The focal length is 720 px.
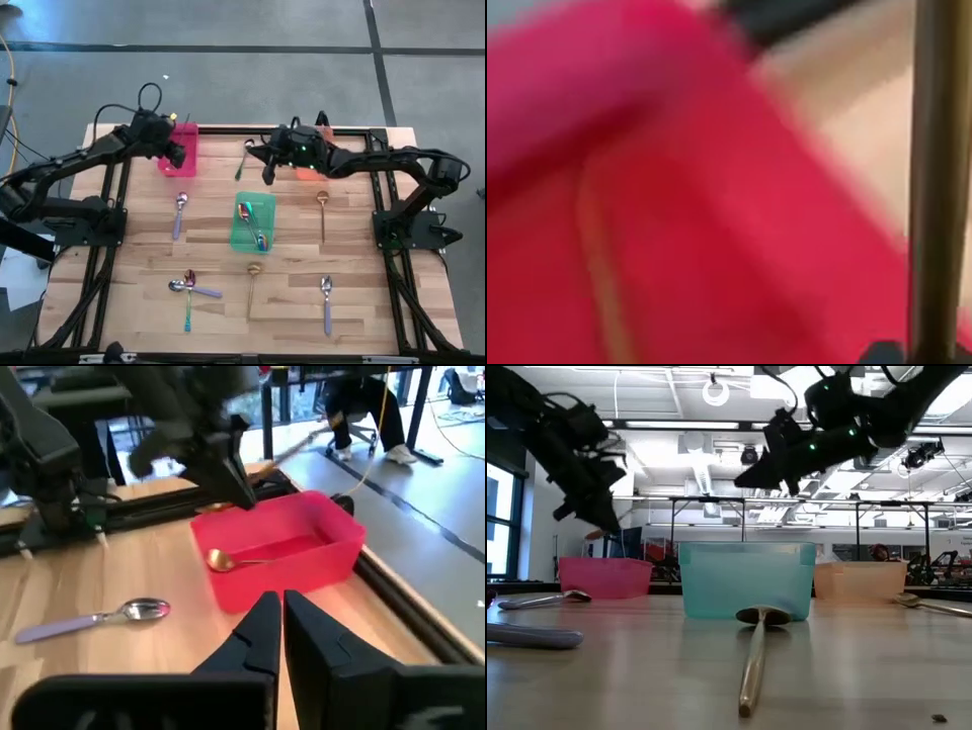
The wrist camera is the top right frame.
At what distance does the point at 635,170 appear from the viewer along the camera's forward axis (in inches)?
9.78

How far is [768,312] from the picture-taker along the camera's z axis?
0.750 ft

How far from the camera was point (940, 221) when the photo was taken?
73 mm

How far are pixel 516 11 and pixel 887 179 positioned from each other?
0.481 ft

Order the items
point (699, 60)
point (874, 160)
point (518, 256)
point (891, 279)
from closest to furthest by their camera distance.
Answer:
point (891, 279), point (699, 60), point (518, 256), point (874, 160)

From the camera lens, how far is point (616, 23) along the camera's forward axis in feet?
0.654

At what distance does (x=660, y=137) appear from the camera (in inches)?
10.00

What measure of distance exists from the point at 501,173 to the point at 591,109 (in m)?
0.033

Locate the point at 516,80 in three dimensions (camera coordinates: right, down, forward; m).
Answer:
(-0.052, -0.025, 0.195)

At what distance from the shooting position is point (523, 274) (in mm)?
231

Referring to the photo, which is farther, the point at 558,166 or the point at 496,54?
the point at 558,166

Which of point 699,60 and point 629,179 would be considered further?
point 629,179

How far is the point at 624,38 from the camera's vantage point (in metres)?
0.204

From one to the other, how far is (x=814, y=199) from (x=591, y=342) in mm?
82

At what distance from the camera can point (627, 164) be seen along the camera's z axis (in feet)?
0.817

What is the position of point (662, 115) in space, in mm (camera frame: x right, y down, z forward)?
(-22, -22, 253)

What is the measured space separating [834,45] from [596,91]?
9.6 centimetres

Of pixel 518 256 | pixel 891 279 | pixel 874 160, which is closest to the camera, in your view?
pixel 891 279

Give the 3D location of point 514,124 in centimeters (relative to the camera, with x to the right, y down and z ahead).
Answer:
(-5.8, -1.5, 21.2)

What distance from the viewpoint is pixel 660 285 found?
231 mm

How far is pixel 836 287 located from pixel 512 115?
102 mm

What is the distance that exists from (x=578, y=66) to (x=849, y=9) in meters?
0.123

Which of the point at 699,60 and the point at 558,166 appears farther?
the point at 558,166
